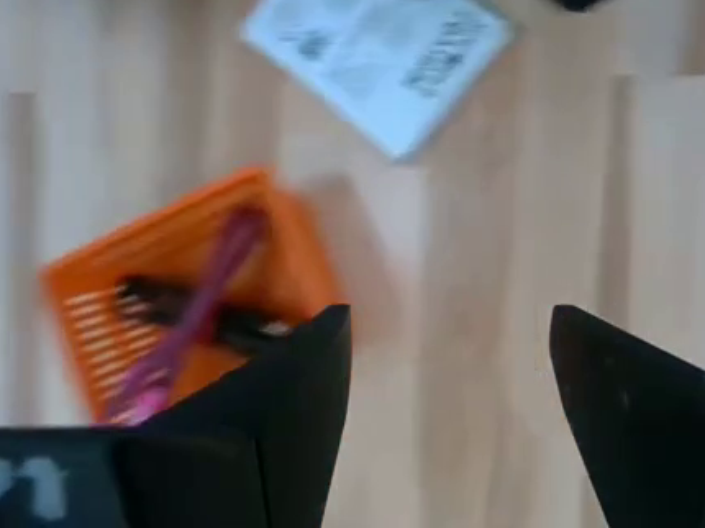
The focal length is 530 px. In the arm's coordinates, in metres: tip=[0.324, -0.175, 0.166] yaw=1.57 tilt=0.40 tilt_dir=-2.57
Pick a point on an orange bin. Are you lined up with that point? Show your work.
Orange bin: at (297, 258)
Going straight down, the gripper lands at: (503, 270)
Offset right in the image ≈ -0.093 m
Offset up in the image ≈ 0.009 m
Image right, in the arm's axes = (cos(yaw), sin(yaw)) = (cos(1.57), sin(1.57)) = (0.001, 1.000)
Image up, in the arm's axes = (-sin(yaw), cos(yaw)) = (-1.000, 0.001)
Move = offset right × image right + offset up × image up = -0.093 × (0.001, 1.000) + 0.009 × (-1.000, 0.001) = (-0.009, -0.093) m
Target = tip + move = (0.324, -0.175) + (-0.009, -0.093) = (0.315, -0.268) m
Distance to move = √((-0.009)² + (-0.093)²) = 0.093 m
Lined up (within 0.02 m)? 0.093 ≥ 0.02, so no
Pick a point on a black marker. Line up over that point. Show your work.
Black marker: at (174, 302)
Going straight down, the gripper lands at: (503, 270)
Offset right in the image ≈ -0.185 m
Offset up in the image ≈ -0.019 m
Image right, in the arm's axes = (cos(yaw), sin(yaw)) = (cos(1.57), sin(1.57)) = (0.001, 1.000)
Image up, in the arm's axes = (-sin(yaw), cos(yaw)) = (-1.000, 0.001)
Move = offset right × image right + offset up × image up = -0.185 × (0.001, 1.000) + (-0.019) × (-1.000, 0.001) = (0.019, -0.185) m
Target = tip + move = (0.324, -0.175) + (0.019, -0.185) = (0.343, -0.360) m
Distance to move = √(0.019² + (-0.185)²) = 0.186 m
Lined up before moving (within 0.02 m)? 0.186 ≥ 0.02, so no
